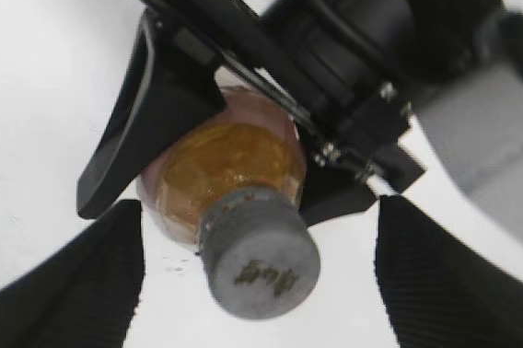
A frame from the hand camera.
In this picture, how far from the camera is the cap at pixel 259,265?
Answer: Roughly 109 millimetres.
